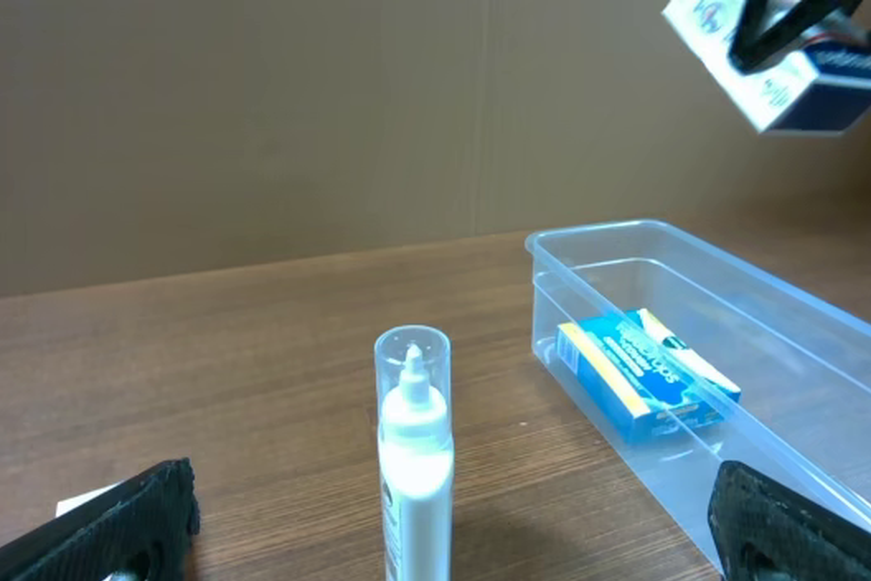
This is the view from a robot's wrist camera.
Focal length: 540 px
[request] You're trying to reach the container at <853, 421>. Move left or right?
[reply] right
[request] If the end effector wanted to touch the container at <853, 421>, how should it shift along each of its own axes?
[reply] 23.8 centimetres right; 13.3 centimetres down; 18.2 centimetres forward
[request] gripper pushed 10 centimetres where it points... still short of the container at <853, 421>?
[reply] Yes
